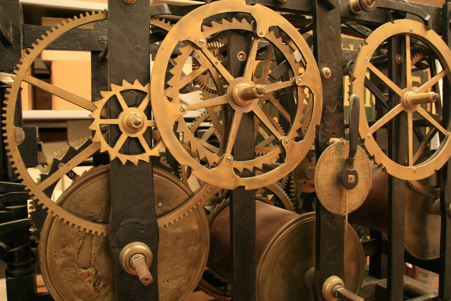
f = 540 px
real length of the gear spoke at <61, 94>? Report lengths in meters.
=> Approximately 0.161m.
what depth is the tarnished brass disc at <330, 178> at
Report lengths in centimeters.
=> I'd estimate 103.4cm.
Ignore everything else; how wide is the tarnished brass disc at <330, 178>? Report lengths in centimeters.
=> My estimate is 13.9cm.
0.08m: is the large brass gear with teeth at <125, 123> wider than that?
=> Yes.
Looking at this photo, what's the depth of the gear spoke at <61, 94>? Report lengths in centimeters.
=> Around 95.7cm.
